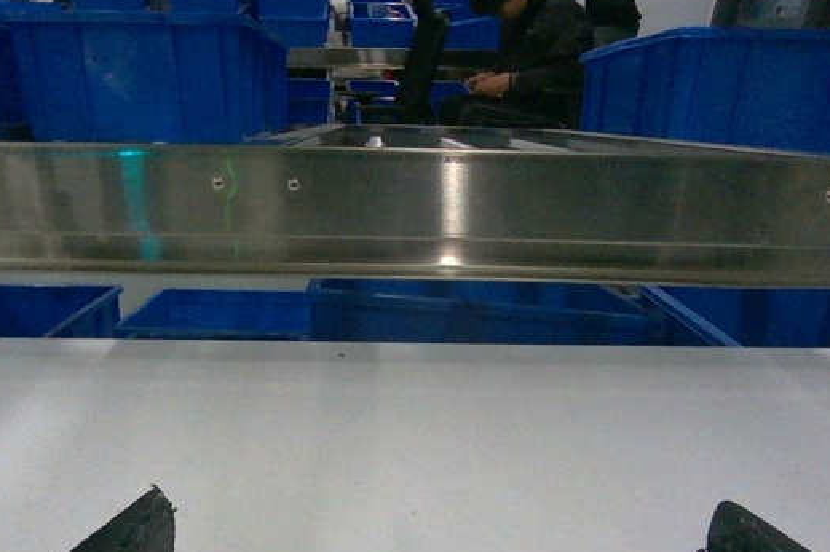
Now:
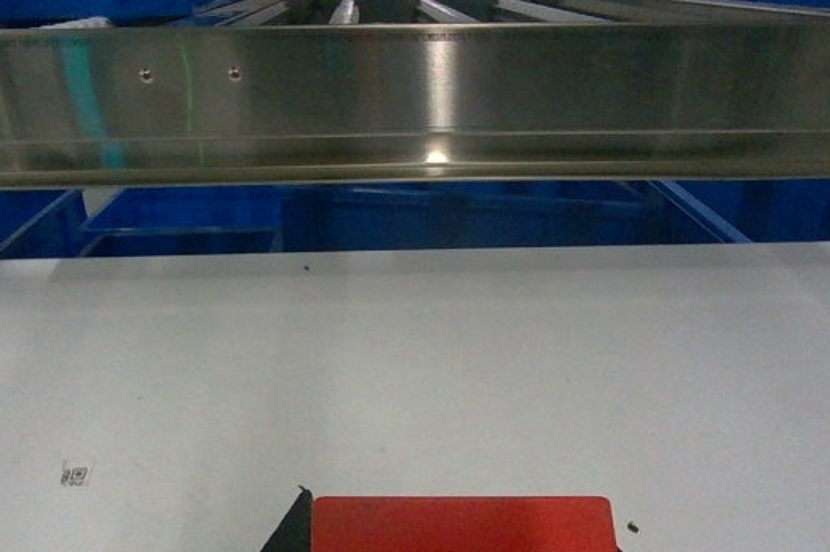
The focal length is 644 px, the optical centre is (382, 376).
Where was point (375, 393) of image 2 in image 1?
[406, 463]
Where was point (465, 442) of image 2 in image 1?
[489, 508]
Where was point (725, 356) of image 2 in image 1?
[729, 443]
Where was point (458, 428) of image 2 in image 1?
[483, 495]
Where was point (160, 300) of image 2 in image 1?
[207, 377]
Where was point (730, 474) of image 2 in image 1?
hidden
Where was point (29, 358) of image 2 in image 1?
[87, 421]
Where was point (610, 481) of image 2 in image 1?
[627, 547]
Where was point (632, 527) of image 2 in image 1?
out of view
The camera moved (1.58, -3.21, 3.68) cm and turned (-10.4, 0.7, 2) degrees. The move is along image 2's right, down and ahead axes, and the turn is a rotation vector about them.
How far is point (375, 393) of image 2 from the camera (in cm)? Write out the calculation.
Match in image 1: (406, 463)
Lens distortion: small
Corrected for the turn = (406, 463) rotated by (10.4, -0.7, -2) degrees = (399, 345)
Shift in y = 345 - 393 = -48 px
Pixels from centre = 345 - 376 = -31 px
Depth = (focal length * move down - pixels from centre * move ahead) / shift = (644 * (-3.21) - (-31) * 3.68) / (-48) = (-2067.24 - (-114.08)) / (-48) = -1953.16 / (-48) = 40.7 cm
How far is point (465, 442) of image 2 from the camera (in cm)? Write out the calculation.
Match in image 1: (489, 508)
Lens distortion: small
Corrected for the turn = (489, 508) rotated by (10.4, -0.7, -2) degrees = (481, 386)
Shift in y = 386 - 442 = -56 px
Pixels from centre = 386 - 376 = 10 px
Depth = (focal length * move down - pixels from centre * move ahead) / shift = (644 * (-3.21) - 10 * 3.68) / (-56) = (-2067.24 - 36.8) / (-56) = -2104.04 / (-56) = 37.6 cm
